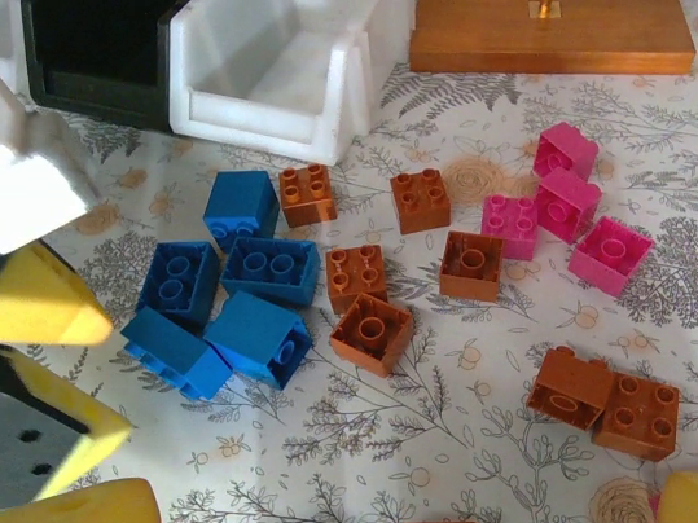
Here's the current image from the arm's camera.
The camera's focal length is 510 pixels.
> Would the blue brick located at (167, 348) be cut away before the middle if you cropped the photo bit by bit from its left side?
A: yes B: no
A
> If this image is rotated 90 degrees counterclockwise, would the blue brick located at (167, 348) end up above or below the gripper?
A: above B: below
B
